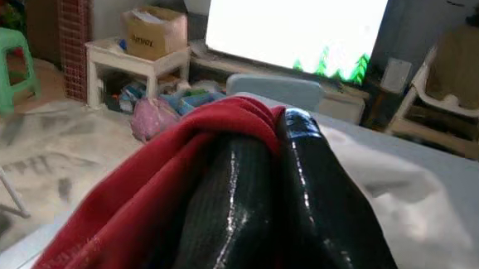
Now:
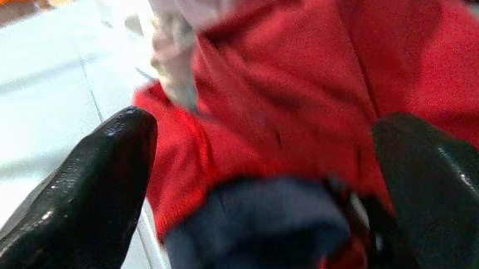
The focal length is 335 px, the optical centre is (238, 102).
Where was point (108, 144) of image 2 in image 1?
on the gripper
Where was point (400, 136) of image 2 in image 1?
on the gripper
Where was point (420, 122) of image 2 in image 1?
on the gripper
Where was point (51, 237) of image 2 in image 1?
on the gripper
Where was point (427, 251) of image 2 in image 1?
on the gripper
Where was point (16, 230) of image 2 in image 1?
on the gripper
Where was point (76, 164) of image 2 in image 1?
on the gripper
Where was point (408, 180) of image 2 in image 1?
on the gripper
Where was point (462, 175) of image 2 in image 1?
on the gripper
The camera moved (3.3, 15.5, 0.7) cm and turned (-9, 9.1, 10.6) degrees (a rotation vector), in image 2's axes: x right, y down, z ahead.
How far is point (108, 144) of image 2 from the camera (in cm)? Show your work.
In image 1: it moves with the camera, so can't triangulate
Estimated depth ≈ 7.2 cm
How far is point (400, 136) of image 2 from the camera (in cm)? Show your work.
In image 1: it moves with the camera, so can't triangulate
Estimated depth ≈ 8.5 cm
